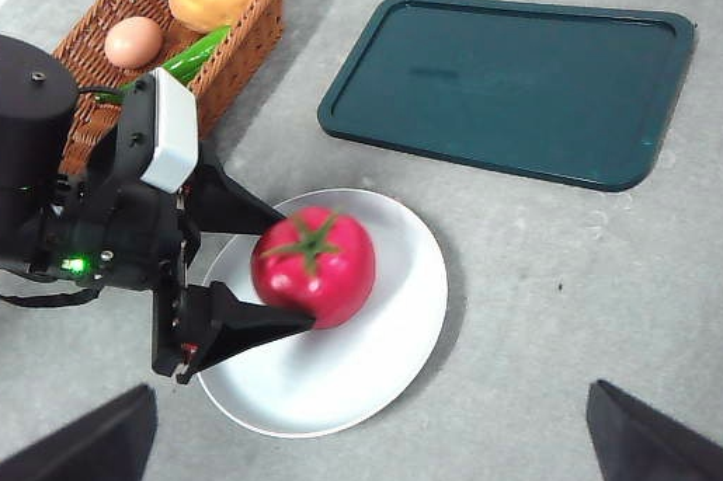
Q1. How far should I advance the hand so its fingertips are level with the plate near [403, 323]?
A1. 26.9 centimeters

Q2. tcp to the tomato near [315, 267] along the approach axis, how far
A2. 25.5 centimeters

Q3. does the tool need to go right to center on the tomato near [315, 267]
A3. Nope

Q4. how much to nudge the hand left or right for the plate near [403, 323]
A4. Right by 2.0 centimeters

